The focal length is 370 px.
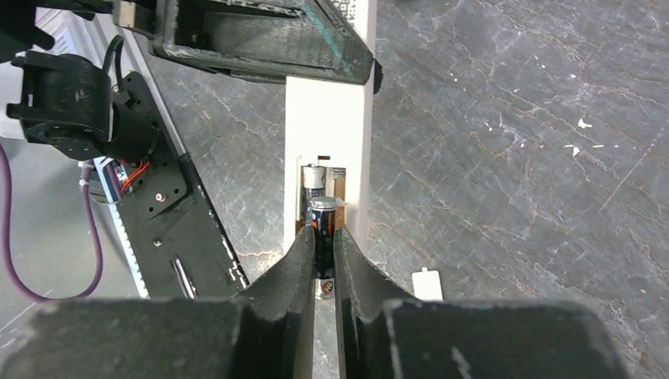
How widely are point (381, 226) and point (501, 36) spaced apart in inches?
8.62

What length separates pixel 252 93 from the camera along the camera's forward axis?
42.7cm

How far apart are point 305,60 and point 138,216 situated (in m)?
0.38

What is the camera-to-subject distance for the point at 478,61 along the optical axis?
0.36 metres

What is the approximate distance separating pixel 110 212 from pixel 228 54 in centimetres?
39.3

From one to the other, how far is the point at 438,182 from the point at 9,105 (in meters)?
0.38

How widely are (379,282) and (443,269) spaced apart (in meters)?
0.26

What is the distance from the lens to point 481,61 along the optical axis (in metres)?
0.36

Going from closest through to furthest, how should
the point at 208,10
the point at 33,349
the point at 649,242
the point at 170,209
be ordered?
the point at 33,349, the point at 208,10, the point at 649,242, the point at 170,209

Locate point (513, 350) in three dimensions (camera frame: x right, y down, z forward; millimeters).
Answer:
(16, 14, 31)

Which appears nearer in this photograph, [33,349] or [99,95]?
[33,349]

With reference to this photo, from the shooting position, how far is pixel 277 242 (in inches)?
15.10

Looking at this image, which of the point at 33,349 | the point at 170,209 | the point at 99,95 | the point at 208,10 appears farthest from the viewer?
the point at 170,209

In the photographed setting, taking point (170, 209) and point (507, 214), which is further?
point (170, 209)

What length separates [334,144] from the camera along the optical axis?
155 mm

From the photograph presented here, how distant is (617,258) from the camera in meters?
0.29

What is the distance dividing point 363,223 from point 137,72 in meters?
0.46

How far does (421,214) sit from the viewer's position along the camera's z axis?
13.64 inches

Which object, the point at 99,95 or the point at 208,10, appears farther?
the point at 99,95

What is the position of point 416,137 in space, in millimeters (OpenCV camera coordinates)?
(81, -51, 361)

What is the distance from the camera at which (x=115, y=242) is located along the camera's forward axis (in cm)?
44.3

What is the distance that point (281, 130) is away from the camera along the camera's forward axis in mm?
407

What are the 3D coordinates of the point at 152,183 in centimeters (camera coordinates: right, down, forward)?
(-21.9, -0.8, 43.4)
